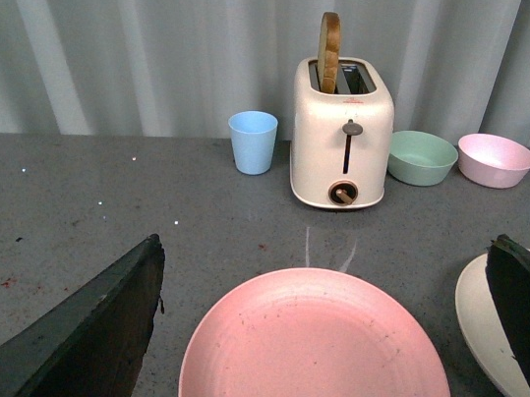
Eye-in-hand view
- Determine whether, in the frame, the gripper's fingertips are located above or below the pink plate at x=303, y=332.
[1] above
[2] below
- 1
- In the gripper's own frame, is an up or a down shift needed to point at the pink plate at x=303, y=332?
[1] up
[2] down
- 2
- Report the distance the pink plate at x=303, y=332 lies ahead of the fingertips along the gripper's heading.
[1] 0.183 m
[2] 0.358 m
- 1
